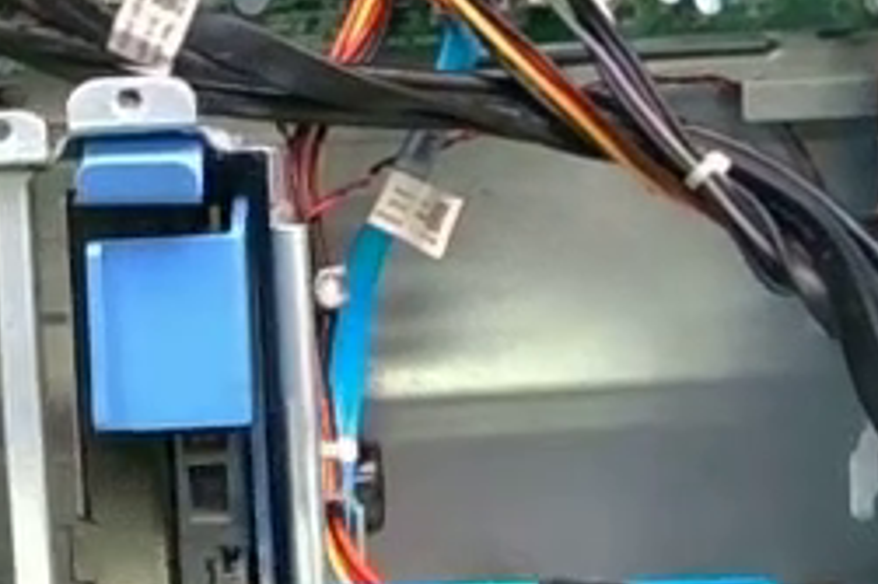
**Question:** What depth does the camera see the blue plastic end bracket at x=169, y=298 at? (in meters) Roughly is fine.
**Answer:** Its depth is about 0.19 metres.

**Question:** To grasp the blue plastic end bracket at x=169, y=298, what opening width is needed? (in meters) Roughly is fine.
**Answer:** Around 0.02 metres across.

